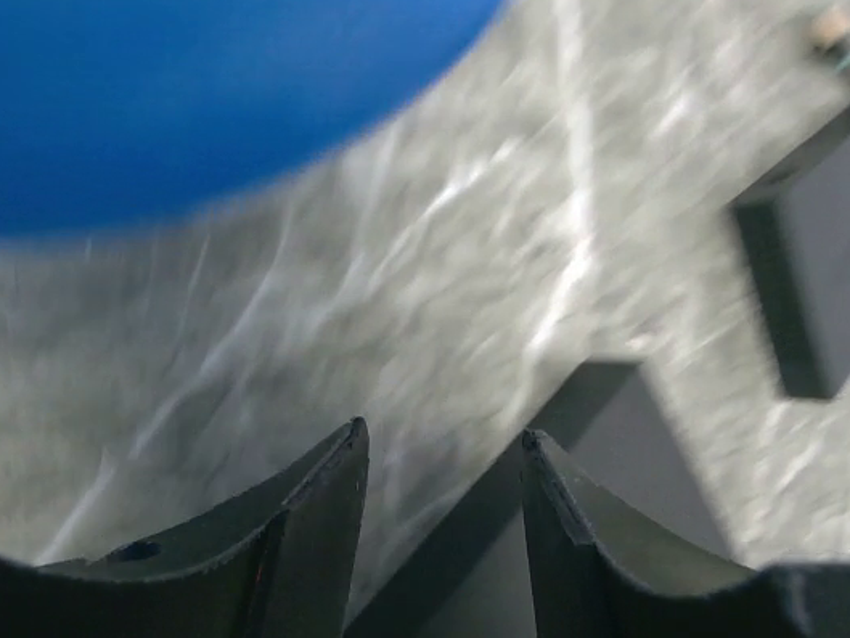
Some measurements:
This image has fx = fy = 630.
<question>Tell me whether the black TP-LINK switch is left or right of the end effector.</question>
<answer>Right.</answer>
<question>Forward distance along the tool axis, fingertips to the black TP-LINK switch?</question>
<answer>Around 0.146 m.</answer>
